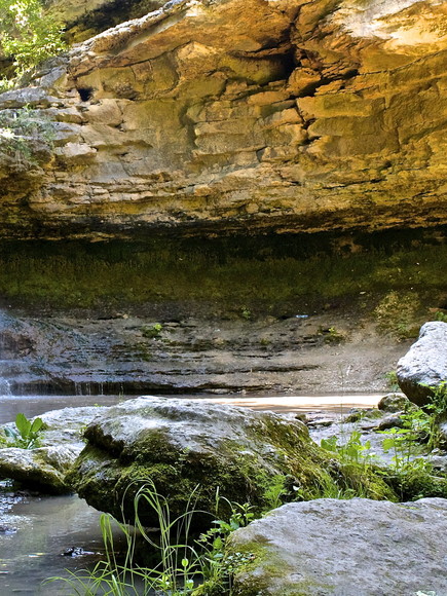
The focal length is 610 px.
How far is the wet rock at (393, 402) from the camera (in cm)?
642.6
